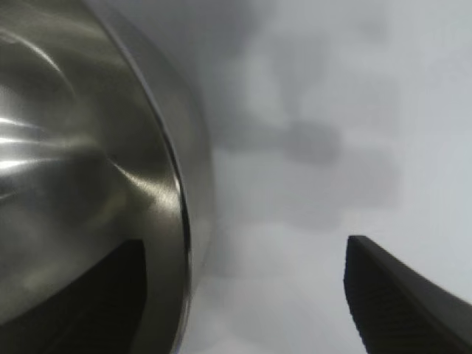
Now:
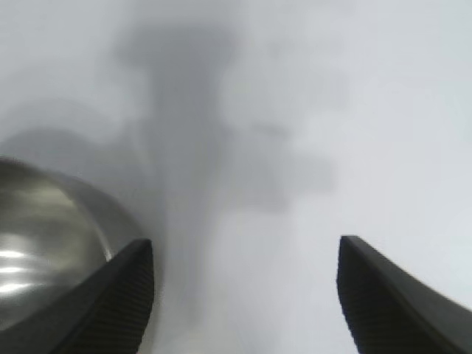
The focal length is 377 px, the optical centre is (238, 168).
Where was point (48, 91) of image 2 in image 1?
out of view
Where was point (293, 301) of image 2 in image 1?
[221, 122]
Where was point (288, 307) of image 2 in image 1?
[217, 132]
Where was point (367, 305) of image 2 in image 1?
on the gripper
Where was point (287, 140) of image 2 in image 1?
out of view
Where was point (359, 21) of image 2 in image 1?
out of view
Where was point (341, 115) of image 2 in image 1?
out of view
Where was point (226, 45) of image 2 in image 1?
out of view
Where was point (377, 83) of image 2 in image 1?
out of view
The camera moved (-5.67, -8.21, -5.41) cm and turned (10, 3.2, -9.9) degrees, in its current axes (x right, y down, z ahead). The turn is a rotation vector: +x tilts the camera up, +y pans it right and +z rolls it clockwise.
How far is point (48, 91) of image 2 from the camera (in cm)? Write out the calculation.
Match in image 1: out of view, so can't triangulate
Depth ≈ 32.2 cm
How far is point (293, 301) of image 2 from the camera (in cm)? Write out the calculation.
Match in image 1: (221, 122)
Lens distortion: small
With the camera's turn undone = (221, 122) rotated by (-10, -3.2, 9.9) degrees = (203, 184)
Disparity in y = 184 - 301 = -117 px
Pixels from centre = 184 - 168 = 16 px
Depth = (focal length * move down - pixels from centre * move ahead) / disparity = (377 * (-8.21) - 16 * (-5.41)) / (-117) = (-3095.17 - (-86.56)) / (-117) = -3008.61 / (-117) = 25.7 cm
